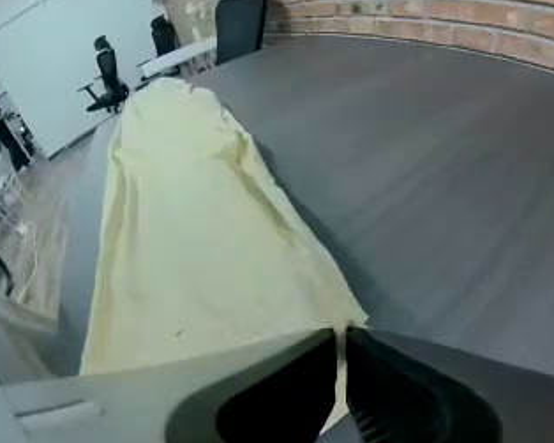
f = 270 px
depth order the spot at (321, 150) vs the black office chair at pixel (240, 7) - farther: The black office chair at pixel (240, 7)
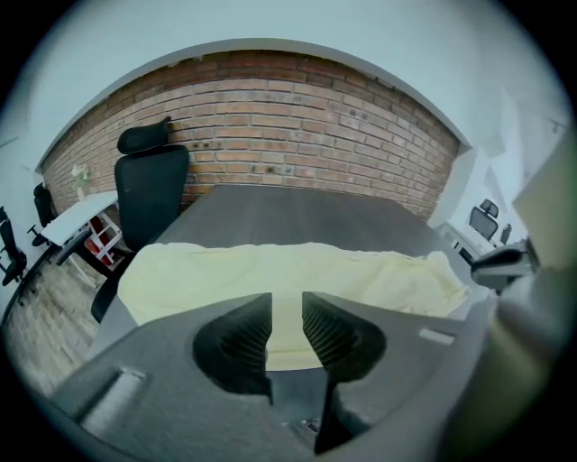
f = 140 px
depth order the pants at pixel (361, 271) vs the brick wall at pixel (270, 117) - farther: The brick wall
